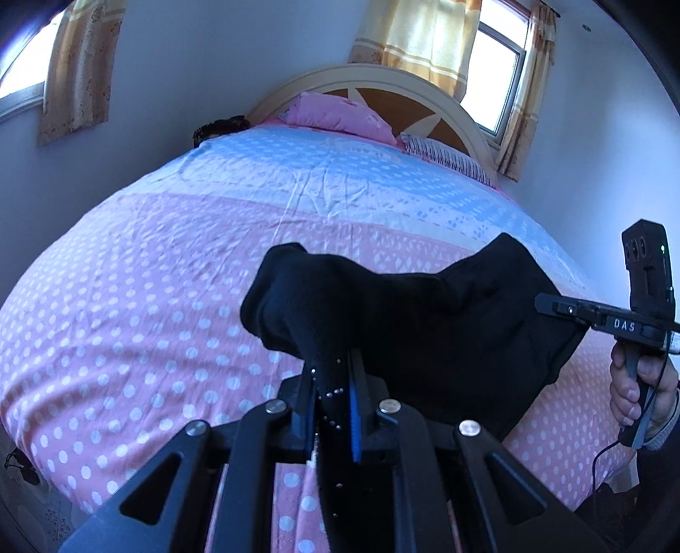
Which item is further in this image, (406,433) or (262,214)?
(262,214)

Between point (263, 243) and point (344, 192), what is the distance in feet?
0.847

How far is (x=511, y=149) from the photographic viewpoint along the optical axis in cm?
165.2

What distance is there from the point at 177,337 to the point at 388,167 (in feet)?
2.771

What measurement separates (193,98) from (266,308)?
6.982 ft

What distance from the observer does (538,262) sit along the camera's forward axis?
53.6cm

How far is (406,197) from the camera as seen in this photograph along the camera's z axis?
55.5cm

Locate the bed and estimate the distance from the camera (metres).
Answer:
(148, 297), 0.184 metres

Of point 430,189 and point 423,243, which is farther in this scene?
point 430,189

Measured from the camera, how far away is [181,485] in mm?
41

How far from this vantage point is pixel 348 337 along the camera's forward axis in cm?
11.7

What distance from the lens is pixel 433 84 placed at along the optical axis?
4.506ft

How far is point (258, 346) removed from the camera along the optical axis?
0.185m

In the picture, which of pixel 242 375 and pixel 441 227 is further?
pixel 441 227

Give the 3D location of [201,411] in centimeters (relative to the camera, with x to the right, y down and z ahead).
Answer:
(-8.3, 7.3, 13.6)

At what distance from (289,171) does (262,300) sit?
0.469m

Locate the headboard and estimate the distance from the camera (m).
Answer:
(382,81), 1.376 m

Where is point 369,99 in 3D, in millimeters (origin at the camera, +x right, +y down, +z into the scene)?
(249, -1386, 1482)

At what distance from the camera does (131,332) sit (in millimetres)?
155
